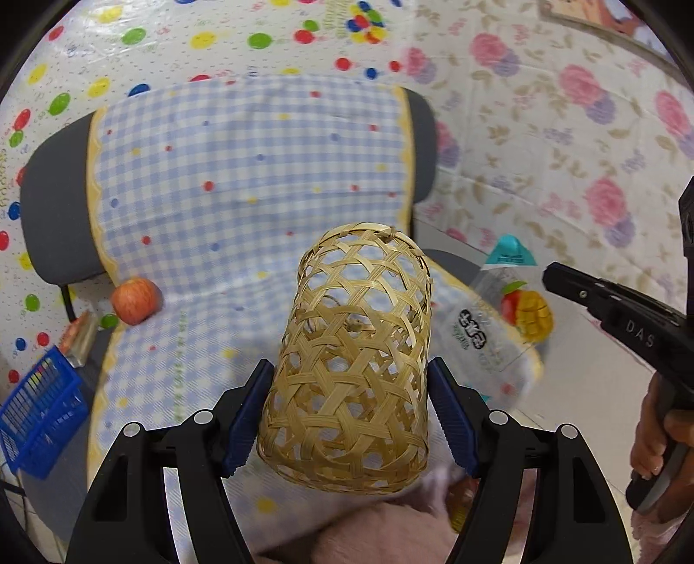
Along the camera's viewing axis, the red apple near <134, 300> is 300 mm out.
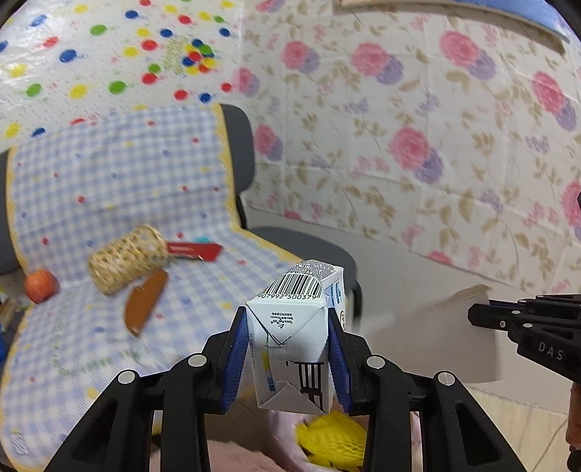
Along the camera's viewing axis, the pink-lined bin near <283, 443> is 276 mm out.
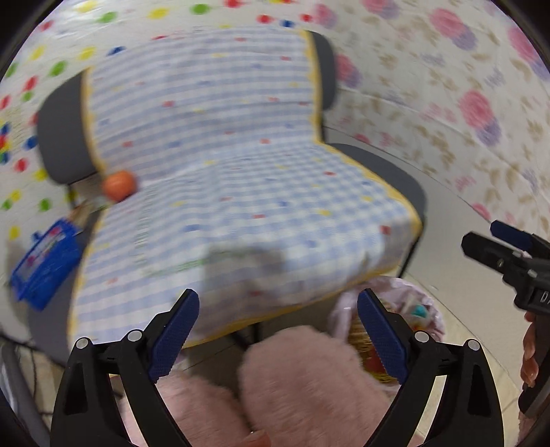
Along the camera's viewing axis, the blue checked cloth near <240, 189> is 348 mm out.
